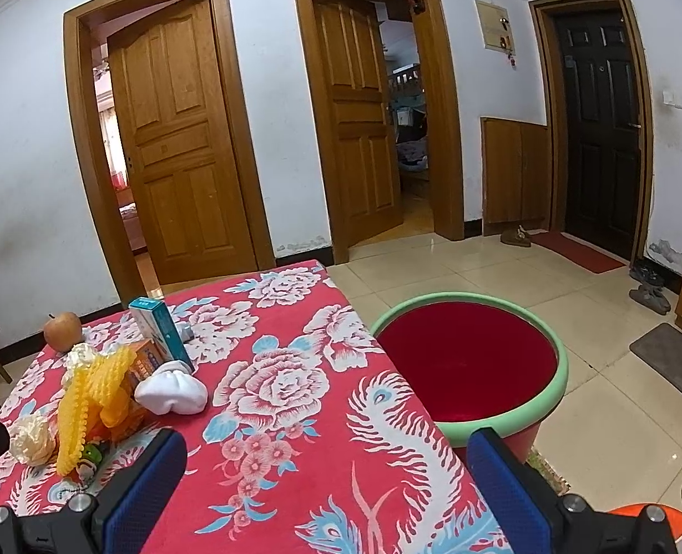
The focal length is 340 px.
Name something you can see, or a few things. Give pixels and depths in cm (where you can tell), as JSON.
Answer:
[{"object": "red floral tablecloth", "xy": [302, 392], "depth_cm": 28.8}, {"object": "dark entrance door", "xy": [596, 126]}]

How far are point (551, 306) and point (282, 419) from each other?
5.106ft

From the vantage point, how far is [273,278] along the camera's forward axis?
55.2 cm

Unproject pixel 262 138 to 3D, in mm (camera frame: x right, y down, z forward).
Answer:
(-413, -773, 1730)

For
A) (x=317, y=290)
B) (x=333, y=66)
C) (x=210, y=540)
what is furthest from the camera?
(x=333, y=66)

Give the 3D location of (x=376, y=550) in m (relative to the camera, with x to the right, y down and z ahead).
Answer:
(0.023, 0.154, 0.147)

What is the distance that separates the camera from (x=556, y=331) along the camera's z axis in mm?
1212

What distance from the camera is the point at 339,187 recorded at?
6.523 feet

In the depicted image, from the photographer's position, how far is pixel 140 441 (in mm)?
239

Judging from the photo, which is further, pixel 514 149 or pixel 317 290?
pixel 514 149

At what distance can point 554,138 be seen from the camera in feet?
7.17

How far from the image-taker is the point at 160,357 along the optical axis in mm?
317

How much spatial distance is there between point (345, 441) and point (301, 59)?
1.97 m

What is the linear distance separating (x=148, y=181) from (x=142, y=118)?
445 millimetres

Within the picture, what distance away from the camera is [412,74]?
3.74 m

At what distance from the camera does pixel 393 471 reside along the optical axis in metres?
0.20

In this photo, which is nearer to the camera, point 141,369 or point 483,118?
point 141,369

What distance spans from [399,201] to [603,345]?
6.579ft
